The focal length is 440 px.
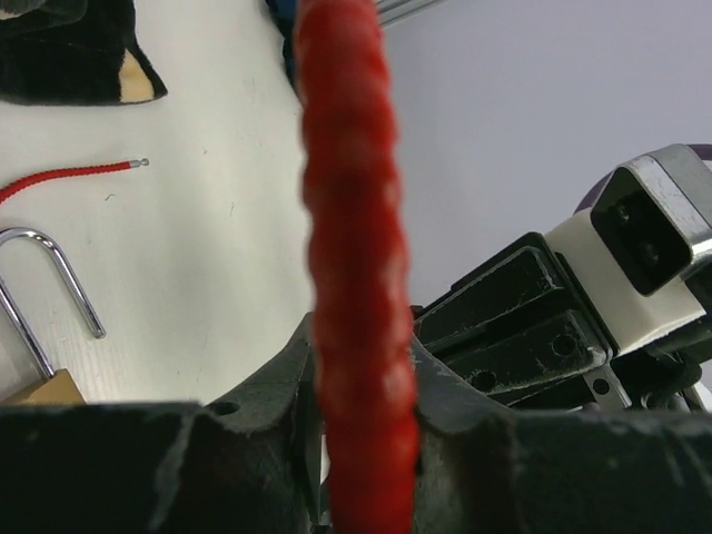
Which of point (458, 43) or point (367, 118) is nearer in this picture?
point (367, 118)

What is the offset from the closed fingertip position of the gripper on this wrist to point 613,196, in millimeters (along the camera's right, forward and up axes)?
(96, 11, 45)

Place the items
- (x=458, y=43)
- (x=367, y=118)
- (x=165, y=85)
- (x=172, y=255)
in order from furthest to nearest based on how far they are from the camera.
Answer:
(x=458, y=43), (x=165, y=85), (x=172, y=255), (x=367, y=118)

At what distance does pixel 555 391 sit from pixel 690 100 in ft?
2.22

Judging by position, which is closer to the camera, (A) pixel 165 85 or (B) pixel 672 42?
(A) pixel 165 85

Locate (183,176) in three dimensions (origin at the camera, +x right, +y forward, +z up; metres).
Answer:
(-0.156, 0.375, 0.078)

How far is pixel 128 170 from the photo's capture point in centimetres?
32.1

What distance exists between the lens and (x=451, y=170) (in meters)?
0.77

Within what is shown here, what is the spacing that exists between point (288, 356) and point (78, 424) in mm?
71

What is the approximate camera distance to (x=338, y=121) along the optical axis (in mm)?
65

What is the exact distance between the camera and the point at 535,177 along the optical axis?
72.0 cm

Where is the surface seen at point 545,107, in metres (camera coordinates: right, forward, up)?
(0.301, 0.709, 0.261)

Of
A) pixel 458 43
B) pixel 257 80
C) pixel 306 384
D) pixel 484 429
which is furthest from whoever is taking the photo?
pixel 458 43

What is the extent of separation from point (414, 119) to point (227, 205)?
1.570ft

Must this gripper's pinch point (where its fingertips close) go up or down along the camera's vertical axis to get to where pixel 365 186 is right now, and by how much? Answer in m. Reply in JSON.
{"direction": "up", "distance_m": 0.031}

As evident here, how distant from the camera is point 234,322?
39.8 centimetres

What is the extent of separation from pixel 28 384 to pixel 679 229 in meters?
0.31

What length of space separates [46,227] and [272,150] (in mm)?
304

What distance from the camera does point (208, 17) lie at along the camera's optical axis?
0.46 metres

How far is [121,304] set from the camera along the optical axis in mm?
293

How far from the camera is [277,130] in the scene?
0.55 metres

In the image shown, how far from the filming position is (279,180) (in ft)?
1.74

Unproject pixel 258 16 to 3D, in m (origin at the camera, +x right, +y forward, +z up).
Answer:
(-0.135, 0.560, 0.325)

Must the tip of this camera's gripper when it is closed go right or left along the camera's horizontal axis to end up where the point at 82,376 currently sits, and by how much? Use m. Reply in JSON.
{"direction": "left", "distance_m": 0.166}

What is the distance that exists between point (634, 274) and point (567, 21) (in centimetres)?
69.5

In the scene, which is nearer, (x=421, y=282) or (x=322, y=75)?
(x=322, y=75)

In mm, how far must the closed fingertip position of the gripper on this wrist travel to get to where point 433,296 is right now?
661
